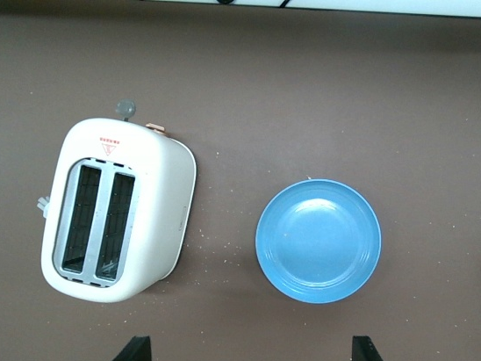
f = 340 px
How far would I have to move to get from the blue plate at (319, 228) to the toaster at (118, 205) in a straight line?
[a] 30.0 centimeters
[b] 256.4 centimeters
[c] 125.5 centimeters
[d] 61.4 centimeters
[a]
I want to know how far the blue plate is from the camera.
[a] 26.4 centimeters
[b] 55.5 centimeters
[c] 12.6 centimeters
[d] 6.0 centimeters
[b]
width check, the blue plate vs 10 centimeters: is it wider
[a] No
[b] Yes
[b]
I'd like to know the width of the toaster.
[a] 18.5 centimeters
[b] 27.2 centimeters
[a]
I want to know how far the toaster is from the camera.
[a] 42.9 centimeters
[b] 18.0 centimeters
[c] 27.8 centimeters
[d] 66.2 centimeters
[a]
